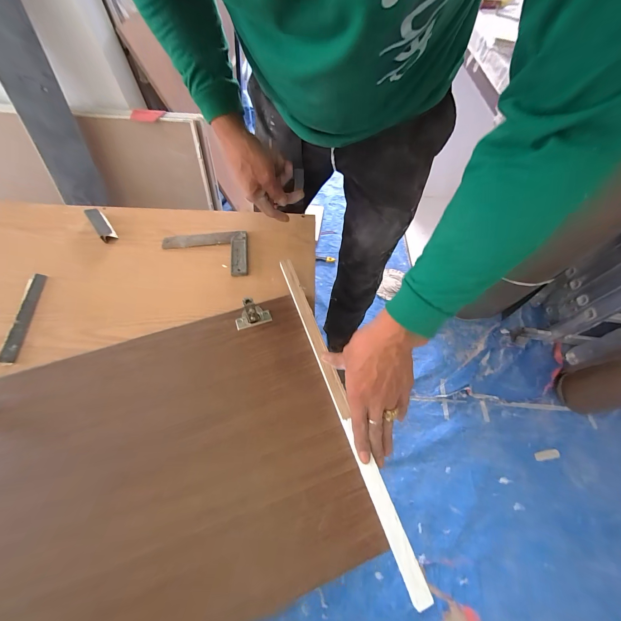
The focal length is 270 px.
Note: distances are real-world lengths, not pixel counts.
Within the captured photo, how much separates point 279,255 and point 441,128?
390 mm

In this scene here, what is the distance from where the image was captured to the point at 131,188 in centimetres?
102.8

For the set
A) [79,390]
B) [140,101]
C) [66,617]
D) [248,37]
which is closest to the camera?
[66,617]

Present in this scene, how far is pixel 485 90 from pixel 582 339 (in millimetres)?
1060

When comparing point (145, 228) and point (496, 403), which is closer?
point (145, 228)

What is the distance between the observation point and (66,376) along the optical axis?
16.63 inches

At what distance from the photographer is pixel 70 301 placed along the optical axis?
537 millimetres

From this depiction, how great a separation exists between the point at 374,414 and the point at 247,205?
1.373m

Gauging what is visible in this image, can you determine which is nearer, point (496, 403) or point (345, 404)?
point (345, 404)

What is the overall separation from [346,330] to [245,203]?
0.935m

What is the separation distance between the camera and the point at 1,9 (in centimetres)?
72.2

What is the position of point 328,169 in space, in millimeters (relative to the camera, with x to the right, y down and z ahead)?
(45, -361, 687)

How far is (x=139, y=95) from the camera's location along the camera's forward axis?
979mm

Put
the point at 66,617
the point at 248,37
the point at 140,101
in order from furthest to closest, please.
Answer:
the point at 140,101 → the point at 248,37 → the point at 66,617

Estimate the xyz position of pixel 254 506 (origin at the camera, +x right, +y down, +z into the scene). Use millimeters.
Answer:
(-72, 253, 346)

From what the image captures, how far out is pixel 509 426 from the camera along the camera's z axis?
1.029m

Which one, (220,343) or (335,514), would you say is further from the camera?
(220,343)

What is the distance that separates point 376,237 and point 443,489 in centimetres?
91.1

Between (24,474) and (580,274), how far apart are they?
1640 millimetres

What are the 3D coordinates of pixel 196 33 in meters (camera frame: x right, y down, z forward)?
(-0.159, -0.386, 0.374)

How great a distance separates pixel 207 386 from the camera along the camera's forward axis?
1.386ft

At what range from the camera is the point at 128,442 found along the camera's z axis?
37.6 centimetres

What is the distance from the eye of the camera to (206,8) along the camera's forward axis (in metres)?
0.372
